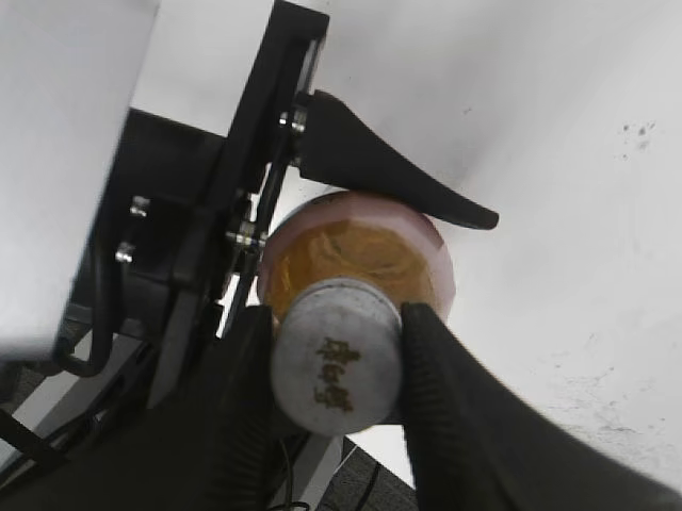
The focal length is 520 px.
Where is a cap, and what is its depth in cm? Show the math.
Pixel: (335, 364)
Edges: (336, 278), (336, 434)
Apparent size = 434 - 278 = 156 px
Real size ≈ 3.2 cm
Distance = focal length · real size / apparent size = 520 · 3.2 / 156 = 10.7 cm
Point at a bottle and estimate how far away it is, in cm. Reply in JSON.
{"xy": [354, 254], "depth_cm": 13.8}
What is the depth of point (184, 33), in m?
0.315
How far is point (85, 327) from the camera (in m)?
0.134
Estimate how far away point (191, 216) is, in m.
0.125
